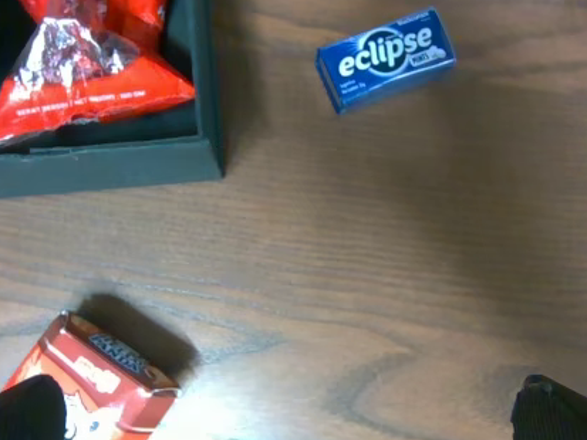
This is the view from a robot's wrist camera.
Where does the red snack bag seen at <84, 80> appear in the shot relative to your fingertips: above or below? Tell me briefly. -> The red snack bag seen at <84, 80> appears above the fingertips in the shot.
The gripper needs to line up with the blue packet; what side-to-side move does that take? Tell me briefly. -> 60 mm right.
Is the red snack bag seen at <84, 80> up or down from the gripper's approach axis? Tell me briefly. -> Move the gripper up.
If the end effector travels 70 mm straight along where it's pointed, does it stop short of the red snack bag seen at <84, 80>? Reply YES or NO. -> YES.
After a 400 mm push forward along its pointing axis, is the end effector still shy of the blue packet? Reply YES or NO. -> NO.
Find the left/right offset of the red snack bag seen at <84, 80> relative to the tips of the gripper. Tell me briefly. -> About 103 mm left, I think.
